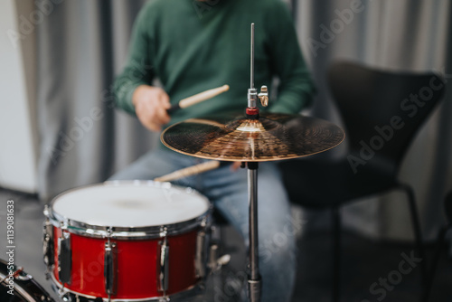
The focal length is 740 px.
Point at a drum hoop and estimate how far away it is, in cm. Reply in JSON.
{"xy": [128, 230], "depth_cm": 168.3}
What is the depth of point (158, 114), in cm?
190.5
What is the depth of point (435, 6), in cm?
250.0
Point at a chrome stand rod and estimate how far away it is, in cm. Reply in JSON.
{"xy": [252, 58], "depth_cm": 160.5}
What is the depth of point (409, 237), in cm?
273.8
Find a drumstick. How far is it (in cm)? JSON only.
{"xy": [190, 171], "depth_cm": 191.5}
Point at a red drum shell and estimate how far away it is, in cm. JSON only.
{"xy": [129, 265], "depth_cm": 171.2}
